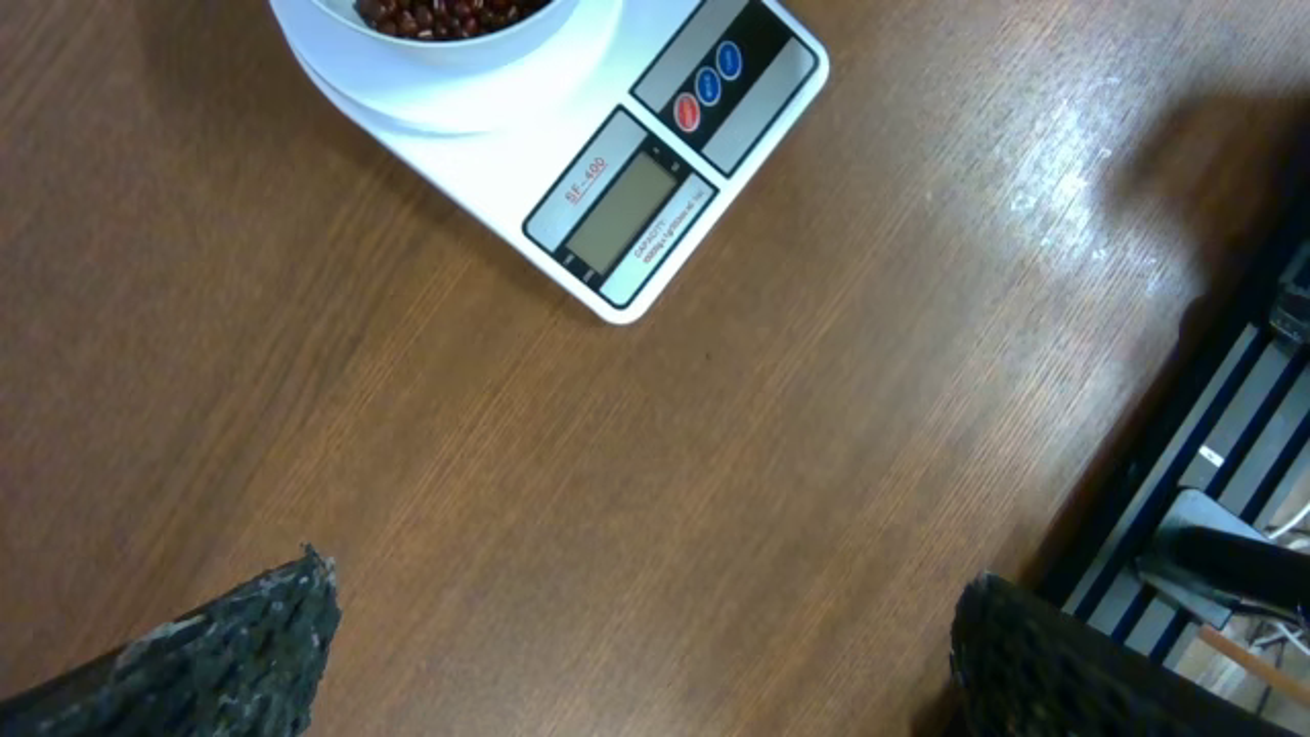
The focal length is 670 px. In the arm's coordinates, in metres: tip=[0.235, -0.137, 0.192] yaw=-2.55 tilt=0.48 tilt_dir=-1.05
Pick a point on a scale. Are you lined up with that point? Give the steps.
Scale: at (598, 144)
Spot straight below the gripper: (636, 455)
Error right in the picture ≈ -0.017 m
Error up in the picture ≈ 0.132 m
Picture right, in the arm's axes = (cos(yaw), sin(yaw)) = (cos(-2.55), sin(-2.55)) = (-0.830, -0.558)
Picture up, in the arm's axes = (-sin(yaw), cos(yaw)) = (0.558, -0.830)
Move = error right × picture right + error up × picture up = -0.017 × (-0.830, -0.558) + 0.132 × (0.558, -0.830) = (0.088, -0.100) m
Goal = tip + move = (0.235, -0.137) + (0.088, -0.100) = (0.323, -0.237) m
Distance to move = √(0.088² + (-0.100)²) = 0.133 m
Lined up (within 0.02 m)? 0.133 ≥ 0.02, so no
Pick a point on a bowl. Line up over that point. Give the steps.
Bowl: at (484, 52)
Spot straight below the gripper: (636, 455)
Error right in the picture ≈ -0.055 m
Error up in the picture ≈ 0.148 m
Picture right, in the arm's axes = (cos(yaw), sin(yaw)) = (cos(-2.55), sin(-2.55)) = (-0.830, -0.558)
Picture up, in the arm's axes = (-sin(yaw), cos(yaw)) = (0.558, -0.830)
Move = error right × picture right + error up × picture up = -0.055 × (-0.830, -0.558) + 0.148 × (0.558, -0.830) = (0.128, -0.092) m
Goal = tip + move = (0.235, -0.137) + (0.128, -0.092) = (0.363, -0.229) m
Distance to move = √(0.128² + (-0.092)²) = 0.158 m
Already lined up (within 0.02 m)? 0.158 ≥ 0.02, so no
